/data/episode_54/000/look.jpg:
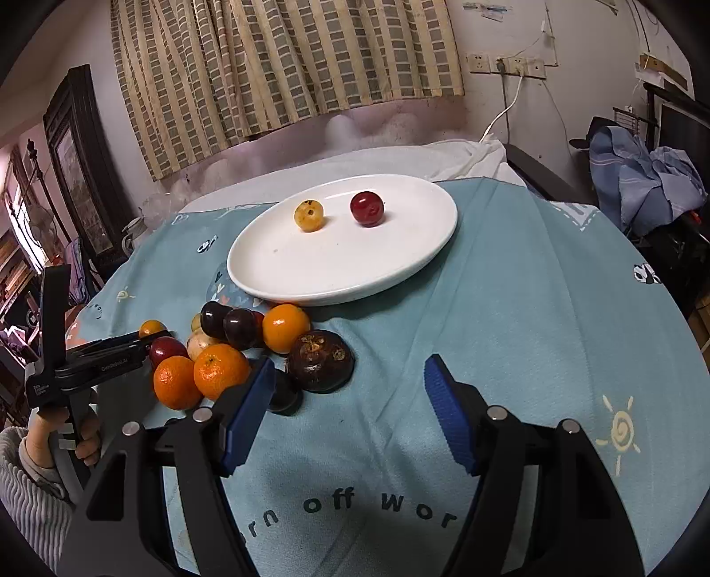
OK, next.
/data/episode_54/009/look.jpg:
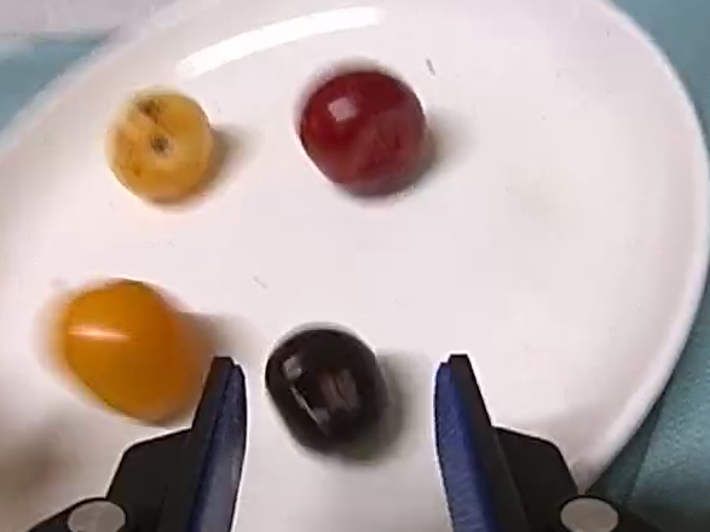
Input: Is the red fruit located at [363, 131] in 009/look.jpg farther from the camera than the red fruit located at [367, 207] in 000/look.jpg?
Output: no
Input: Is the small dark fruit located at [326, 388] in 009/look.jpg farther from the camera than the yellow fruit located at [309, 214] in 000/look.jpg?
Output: no
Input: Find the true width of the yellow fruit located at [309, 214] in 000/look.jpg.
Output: roughly 3.8 cm
